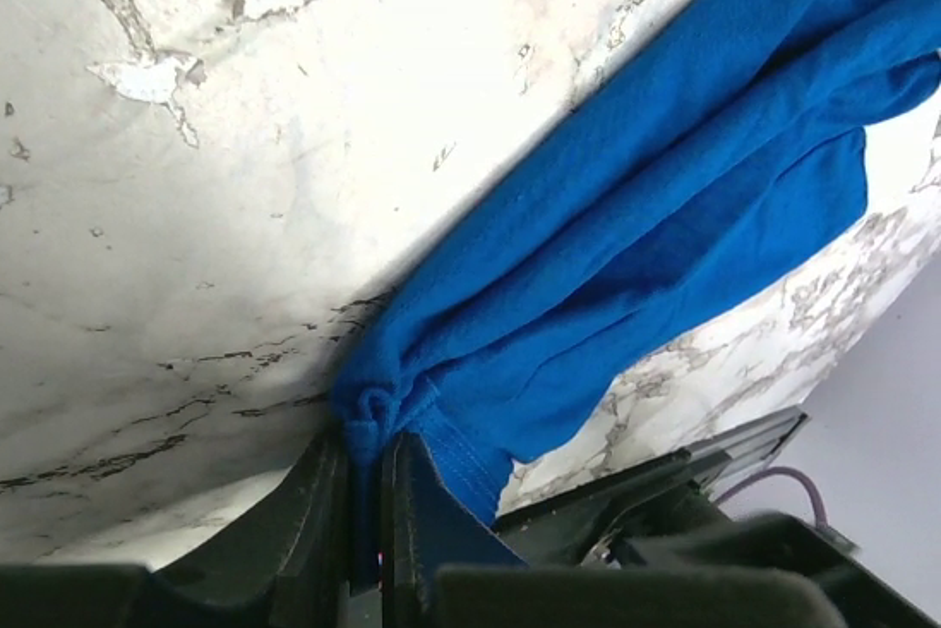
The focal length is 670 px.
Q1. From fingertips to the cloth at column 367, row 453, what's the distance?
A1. Roughly 24mm.

